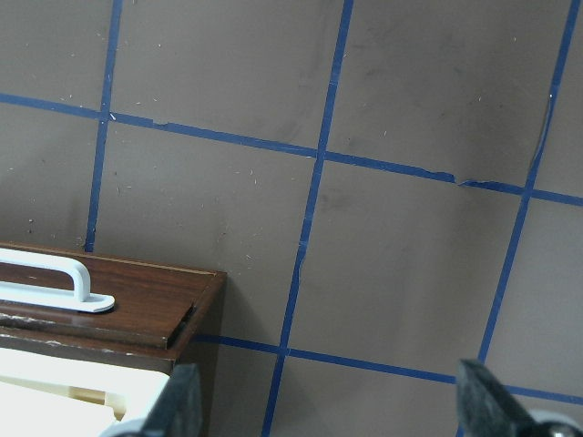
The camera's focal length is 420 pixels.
What depth would a depth sensor at the camera report for the spot at pixel <237, 300>?
a: 5.3 centimeters
b: 50.1 centimeters
c: 11.2 centimeters
d: 23.7 centimeters
b
How far is the spot at pixel <345, 50> located from the spot at pixel <430, 197>?
a: 60.0 centimeters
b: 18.7 centimeters
c: 107.6 centimeters
d: 33.5 centimeters
b
Quick check: how far is the spot at pixel <237, 300> from the spot at pixel <498, 339>?
a: 150.6 centimeters
b: 329.0 centimeters
c: 69.0 centimeters
d: 31.6 centimeters
d
What distance separates the spot at pixel <331, 35> from the camera?
a: 78.2 centimeters
b: 135.2 centimeters
c: 45.2 centimeters
d: 26.1 centimeters
c
Tell me how far into the scene the spot at pixel <498, 339> sits, measured from the camera.
a: 31.6 centimeters
b: 50.6 centimeters
b
